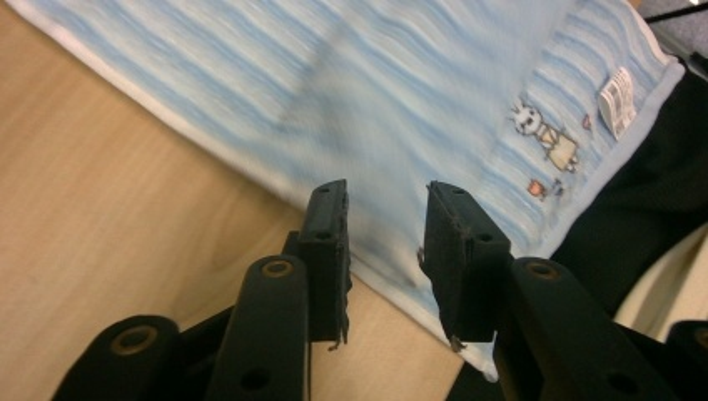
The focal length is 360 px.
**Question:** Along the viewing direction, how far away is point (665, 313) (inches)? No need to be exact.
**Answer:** 8 inches

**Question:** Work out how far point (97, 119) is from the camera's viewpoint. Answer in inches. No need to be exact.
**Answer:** 7 inches

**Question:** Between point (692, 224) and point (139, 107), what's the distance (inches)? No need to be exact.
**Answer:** 14 inches

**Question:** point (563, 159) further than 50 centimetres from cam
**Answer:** no

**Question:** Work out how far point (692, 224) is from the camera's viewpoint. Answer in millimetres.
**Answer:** 238 millimetres

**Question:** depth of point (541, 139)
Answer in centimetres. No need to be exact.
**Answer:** 21 centimetres

